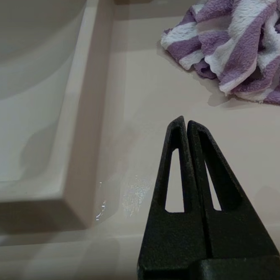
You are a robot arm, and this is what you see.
Input: From this vantage point, how far off is point (271, 159)?
1: 43.0 cm 2: 22.4 cm
Output: 2
Input: I want to know how far point (9, 234) is from point (115, 26).
1: 44.5 cm 2: 17.8 cm 3: 11.2 cm 4: 28.1 cm
Output: 4
Input: Which of point (205, 50) or point (55, 186) is the shorter distance from the camera?
1: point (205, 50) 2: point (55, 186)
Output: 2
Input: Is the separation between point (9, 234) and the camera under 40 cm?
1: No 2: Yes
Output: 2
